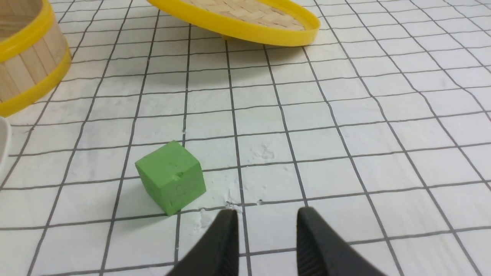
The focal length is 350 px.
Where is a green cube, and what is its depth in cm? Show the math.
Position in the image: (169, 168)
Endpoints: (155, 150), (190, 202)
Size in the image = √((190 - 155)² + (202 - 150)²) = 63 px
Actual size ≈ 4.6 cm
Distance from the camera = focal length · actual size / size in the image = 350 · 4.6 / 63 = 25.6 cm
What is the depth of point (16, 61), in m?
0.339
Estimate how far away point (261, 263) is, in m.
0.227
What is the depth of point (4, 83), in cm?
33.6
